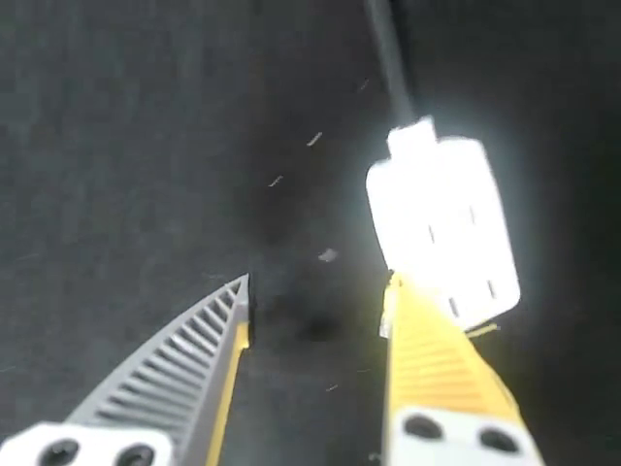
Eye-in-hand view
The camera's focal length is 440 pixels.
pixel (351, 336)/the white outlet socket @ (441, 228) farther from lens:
Pixel (351, 336)
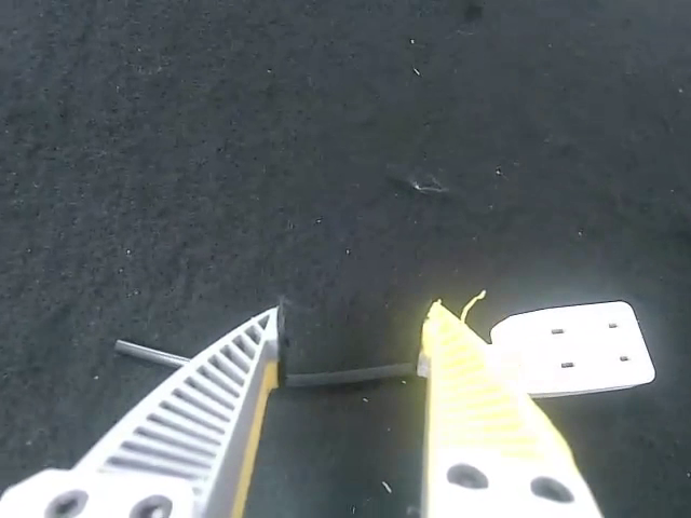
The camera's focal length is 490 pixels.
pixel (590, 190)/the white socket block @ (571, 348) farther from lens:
Pixel (590, 190)
